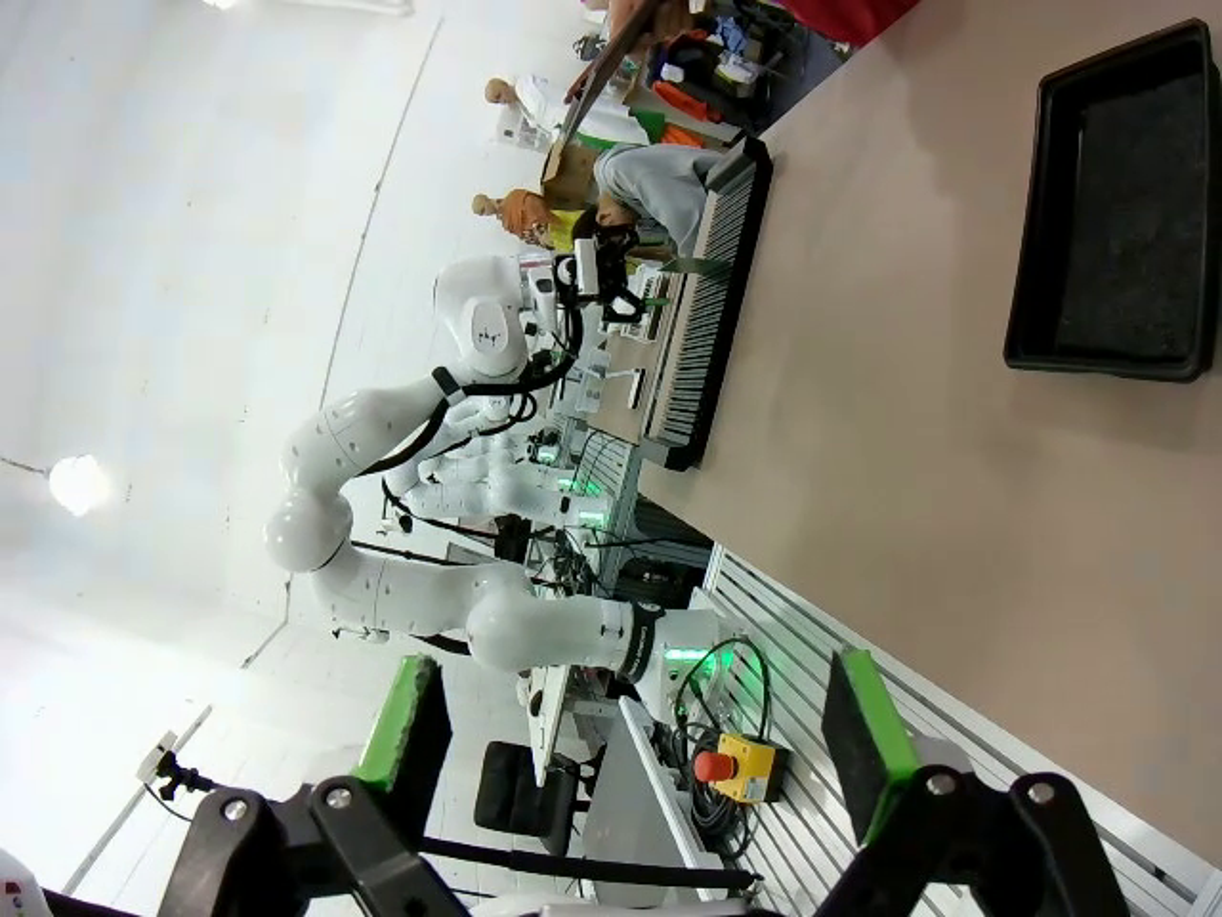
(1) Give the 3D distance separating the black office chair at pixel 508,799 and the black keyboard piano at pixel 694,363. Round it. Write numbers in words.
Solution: two hundred sixty-seven centimetres
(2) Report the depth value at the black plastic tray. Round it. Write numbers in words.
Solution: twenty-seven centimetres
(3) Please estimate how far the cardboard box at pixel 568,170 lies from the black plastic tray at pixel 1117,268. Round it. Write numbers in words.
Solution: five hundred sixteen centimetres
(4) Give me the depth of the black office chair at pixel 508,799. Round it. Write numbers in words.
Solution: two hundred ninety-six centimetres
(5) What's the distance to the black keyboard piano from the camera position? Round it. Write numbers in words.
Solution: ninety-seven centimetres
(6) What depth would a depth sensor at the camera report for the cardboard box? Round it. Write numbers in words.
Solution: four hundred eighty-nine centimetres
